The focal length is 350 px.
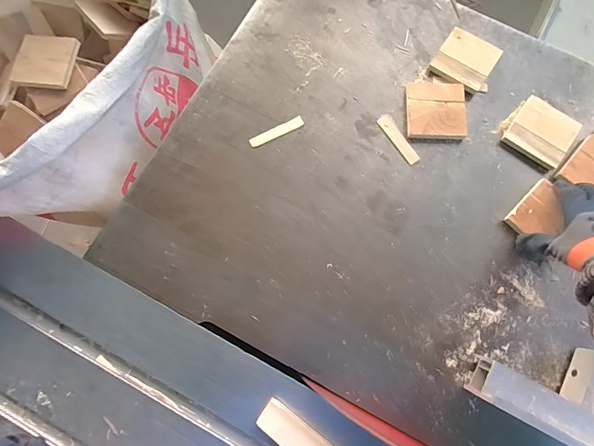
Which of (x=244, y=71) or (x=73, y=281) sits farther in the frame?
(x=244, y=71)

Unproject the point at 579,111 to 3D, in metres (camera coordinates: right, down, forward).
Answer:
(0.456, -0.180, 0.548)

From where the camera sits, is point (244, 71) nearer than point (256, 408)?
No

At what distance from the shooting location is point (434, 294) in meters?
0.49

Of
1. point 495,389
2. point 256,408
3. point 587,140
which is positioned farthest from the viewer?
point 587,140

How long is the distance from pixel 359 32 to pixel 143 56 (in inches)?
13.91

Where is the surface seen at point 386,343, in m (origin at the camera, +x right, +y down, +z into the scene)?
(0.124, 0.166, 0.482)

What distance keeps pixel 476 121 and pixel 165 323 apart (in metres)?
0.57

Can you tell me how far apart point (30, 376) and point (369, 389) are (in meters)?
0.45

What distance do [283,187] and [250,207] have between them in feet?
0.19

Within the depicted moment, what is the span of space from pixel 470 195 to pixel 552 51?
302 millimetres

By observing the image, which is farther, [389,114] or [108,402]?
[389,114]

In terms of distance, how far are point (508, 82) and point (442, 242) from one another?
0.977ft

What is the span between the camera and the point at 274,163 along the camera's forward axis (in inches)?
21.42

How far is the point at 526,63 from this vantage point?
0.57 meters

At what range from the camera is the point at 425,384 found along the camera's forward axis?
0.47 meters

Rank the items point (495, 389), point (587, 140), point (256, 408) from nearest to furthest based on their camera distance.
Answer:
1. point (495, 389)
2. point (256, 408)
3. point (587, 140)

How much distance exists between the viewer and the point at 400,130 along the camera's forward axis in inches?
21.60

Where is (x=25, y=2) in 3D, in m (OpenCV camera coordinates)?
(-0.507, -0.413, 0.695)

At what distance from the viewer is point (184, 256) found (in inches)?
20.81

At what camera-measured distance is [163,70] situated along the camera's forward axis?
646mm

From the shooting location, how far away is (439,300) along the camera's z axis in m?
0.49

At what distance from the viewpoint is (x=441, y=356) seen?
476 mm
